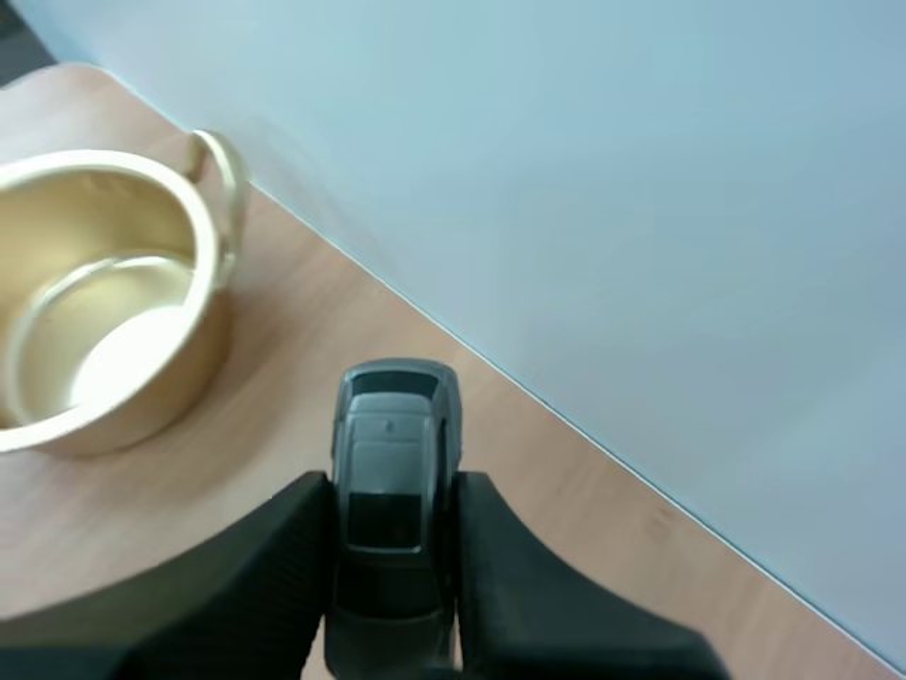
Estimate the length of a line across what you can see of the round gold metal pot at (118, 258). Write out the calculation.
Physical size ≈ 14.8 cm
Opposite edges: (123, 153), (123, 445)
Size in pixels = 445 − 153 = 292 px
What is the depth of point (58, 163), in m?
0.280
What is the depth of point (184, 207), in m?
0.266
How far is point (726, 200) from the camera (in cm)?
12.2
